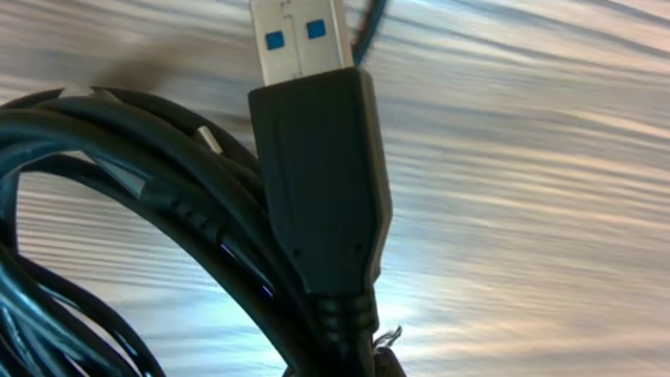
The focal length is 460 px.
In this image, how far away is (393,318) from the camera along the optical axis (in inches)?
7.85

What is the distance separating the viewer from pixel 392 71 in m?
0.16

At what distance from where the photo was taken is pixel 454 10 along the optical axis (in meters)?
0.15

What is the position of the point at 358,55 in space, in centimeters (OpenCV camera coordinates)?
(0.8, -4.4, 15.3)

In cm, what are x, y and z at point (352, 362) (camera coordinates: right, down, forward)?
(0.3, 3.0, 7.8)

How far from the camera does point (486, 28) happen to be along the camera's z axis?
0.500ft

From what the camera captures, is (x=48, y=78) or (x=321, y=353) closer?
(x=321, y=353)

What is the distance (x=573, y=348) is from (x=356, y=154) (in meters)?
0.19

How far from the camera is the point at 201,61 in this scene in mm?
155

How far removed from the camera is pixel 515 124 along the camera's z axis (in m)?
0.17

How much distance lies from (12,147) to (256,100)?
5.8cm

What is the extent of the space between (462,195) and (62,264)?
0.16 metres

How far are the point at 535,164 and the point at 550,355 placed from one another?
0.10 metres

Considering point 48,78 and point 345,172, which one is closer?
point 345,172

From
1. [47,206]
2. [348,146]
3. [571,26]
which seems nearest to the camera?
[348,146]

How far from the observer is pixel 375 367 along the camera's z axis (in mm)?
79

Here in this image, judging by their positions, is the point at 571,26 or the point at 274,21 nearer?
the point at 274,21

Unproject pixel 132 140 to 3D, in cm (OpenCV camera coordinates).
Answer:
(-4.0, -0.9, 9.3)

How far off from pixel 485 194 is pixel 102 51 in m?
0.14

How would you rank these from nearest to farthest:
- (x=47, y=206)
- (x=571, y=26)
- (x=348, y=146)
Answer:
1. (x=348, y=146)
2. (x=571, y=26)
3. (x=47, y=206)

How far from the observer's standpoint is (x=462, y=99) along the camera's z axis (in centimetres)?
16.2

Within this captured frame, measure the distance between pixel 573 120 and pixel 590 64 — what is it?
20 millimetres

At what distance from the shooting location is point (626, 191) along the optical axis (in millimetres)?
178
